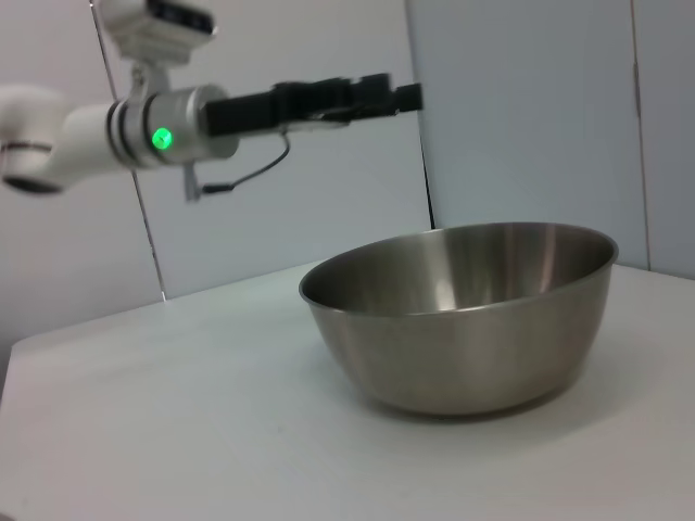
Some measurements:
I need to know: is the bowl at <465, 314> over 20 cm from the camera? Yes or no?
Yes
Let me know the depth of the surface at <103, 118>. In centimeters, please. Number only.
54.9
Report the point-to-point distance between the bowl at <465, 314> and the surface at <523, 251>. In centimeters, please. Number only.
18.3
